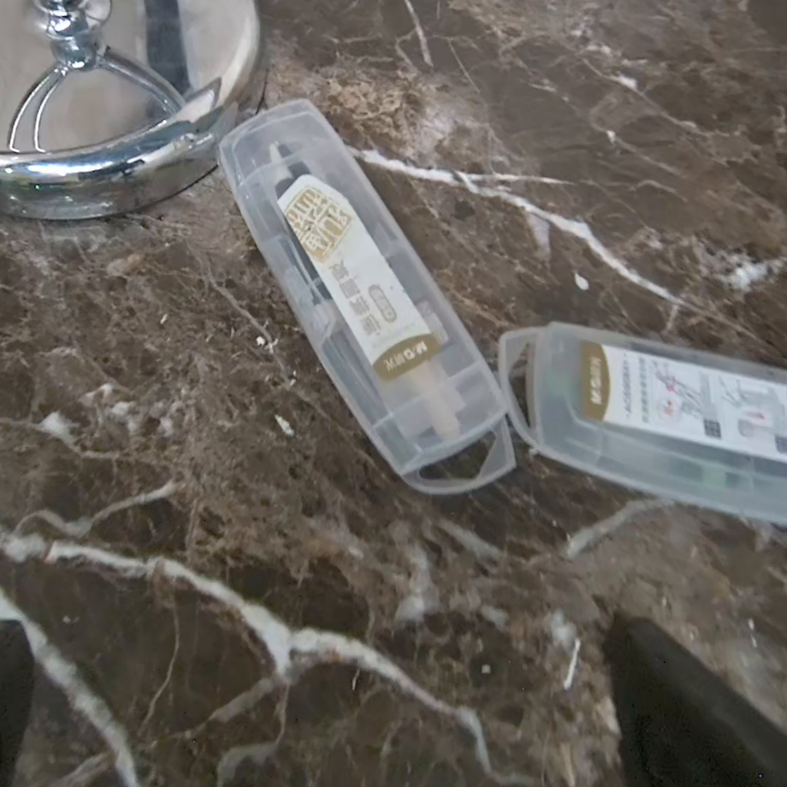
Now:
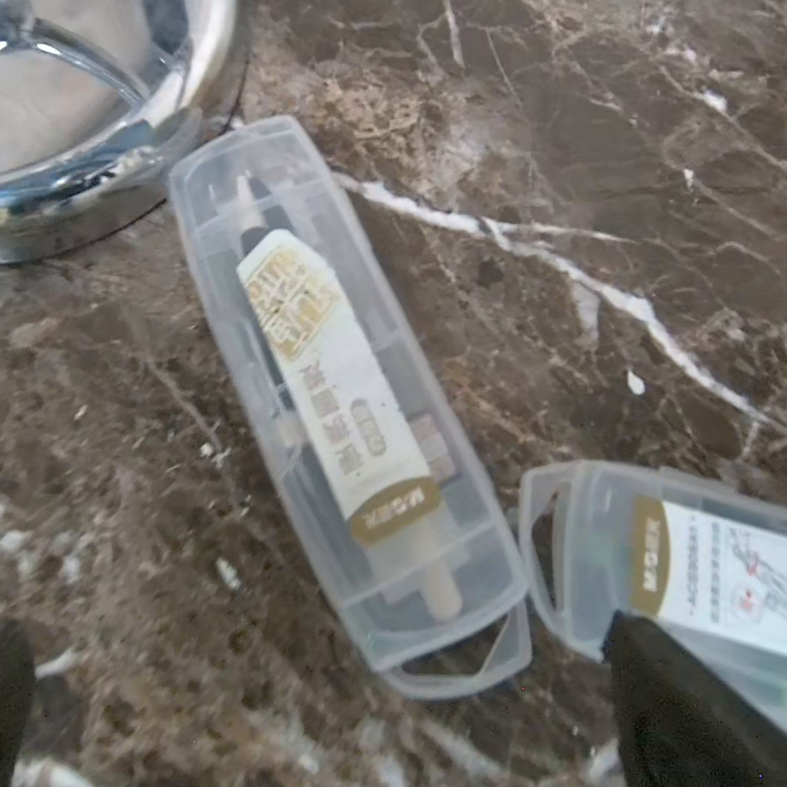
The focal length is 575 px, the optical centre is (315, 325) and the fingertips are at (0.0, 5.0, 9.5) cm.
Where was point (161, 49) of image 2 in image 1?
[197, 68]
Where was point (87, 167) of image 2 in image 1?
[152, 142]
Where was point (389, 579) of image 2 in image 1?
[405, 404]
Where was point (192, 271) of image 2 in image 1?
[241, 210]
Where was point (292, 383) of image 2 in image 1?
[325, 276]
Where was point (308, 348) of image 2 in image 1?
[334, 252]
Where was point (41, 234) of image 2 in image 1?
[122, 194]
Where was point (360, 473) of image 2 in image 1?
[379, 333]
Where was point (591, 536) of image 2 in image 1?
[551, 374]
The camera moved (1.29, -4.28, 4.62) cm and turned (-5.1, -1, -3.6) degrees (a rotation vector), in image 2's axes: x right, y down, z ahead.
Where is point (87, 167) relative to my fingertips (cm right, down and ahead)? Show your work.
Match in image 1: (152, 142)
Lens distortion: small
Without the rotation = (152, 142) rotated by (5.1, 1, 3.6) degrees = (171, 75)
Shift in y = 75 - 167 = -92 px
Pixels from centre = 75 - 325 = -250 px
Depth = (focal length · move down - pixels from centre · move ahead) / shift = (575 · (-4.28) - (-250) · 4.62) / (-92) = (-2461 - (-1155)) / (-92) = -1306 / (-92) = 14.2 cm
Right of the camera ≈ -5.6 cm
Down from the camera ≈ -3.6 cm
From the fingertips = (right, down, depth) - fingertips = (-5.6, -3.6, 14.2) - (0.0, 5.0, 9.5) = (-5.6, -8.6, 4.7) cm
If I closed now, would that point be between the fingertips? no
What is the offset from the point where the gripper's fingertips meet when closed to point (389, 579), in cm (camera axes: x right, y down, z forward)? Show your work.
Match in image 1: (405, 404)
Lens distortion: small
Without the rotation = (405, 404) rotated by (5.1, 1, 3.6) degrees = (411, 358)
Shift in y = 358 - 579 = -221 px
Pixels from centre = 358 - 325 = 33 px
Depth = (focal length · move down - pixels from centre · move ahead) / shift = (575 · (-4.28) - 33 · 4.62) / (-221) = (-2461 - 152.46) / (-221) = -2613.46 / (-221) = 11.8 cm
Right of the camera ≈ 1.5 cm
Down from the camera ≈ 4.9 cm
From the fingertips = (right, down, depth) - fingertips = (1.5, 4.9, 11.8) - (0.0, 5.0, 9.5) = (1.5, -0.1, 2.3) cm
If I closed now, would that point be between the fingertips? no
